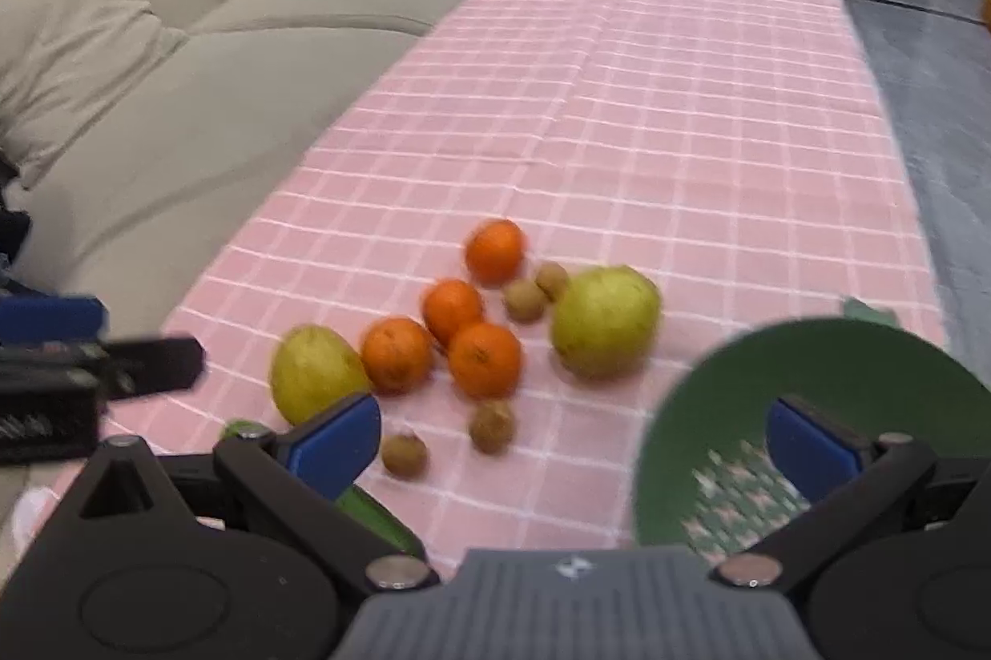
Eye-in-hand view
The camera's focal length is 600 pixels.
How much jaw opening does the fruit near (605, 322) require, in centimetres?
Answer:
6.2
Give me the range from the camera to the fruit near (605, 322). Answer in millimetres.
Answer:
333
